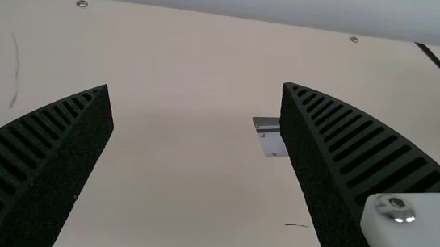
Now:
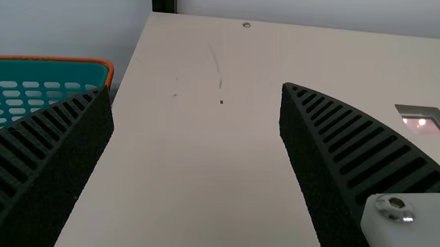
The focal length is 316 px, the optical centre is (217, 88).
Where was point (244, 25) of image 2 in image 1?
[78, 4]
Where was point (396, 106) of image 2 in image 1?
[254, 118]
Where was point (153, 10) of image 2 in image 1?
out of view
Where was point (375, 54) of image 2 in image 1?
[241, 49]
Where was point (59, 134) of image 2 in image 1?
on the gripper
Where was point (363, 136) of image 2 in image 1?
on the gripper
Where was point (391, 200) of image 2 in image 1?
on the gripper
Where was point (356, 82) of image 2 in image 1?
[211, 89]
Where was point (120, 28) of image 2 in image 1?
out of view
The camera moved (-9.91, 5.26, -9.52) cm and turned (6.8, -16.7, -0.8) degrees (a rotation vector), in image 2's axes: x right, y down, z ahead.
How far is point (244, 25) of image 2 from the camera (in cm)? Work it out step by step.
Same point in image 1: (78, 4)
Lens distortion: small
Corrected for the turn = (78, 4) rotated by (-6.8, 16.7, 0.8) degrees = (181, 47)
Disparity in x = 181 - 244 = -63 px
Pixels from centre = 181 - 217 = -36 px
Depth = (focal length * move right - pixels from centre * move ahead) / disparity = (316 * (-9.91) - (-36) * (-9.52)) / (-63) = (-3131.56 - 342.72) / (-63) = -3474.28 / (-63) = 55.1 cm
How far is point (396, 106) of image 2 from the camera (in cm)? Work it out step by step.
Same point in image 1: (254, 118)
Lens distortion: small
Corrected for the turn = (254, 118) rotated by (-6.8, 16.7, 0.8) degrees = (355, 162)
Disparity in y = 162 - 106 = 56 px
Pixels from centre = 162 - 88 = 74 px
Depth = (focal length * move down - pixels from centre * move ahead) / disparity = (316 * 5.26 - 74 * (-9.52)) / 56 = (1662.16 - (-704.48)) / 56 = 2366.64 / 56 = 42.3 cm
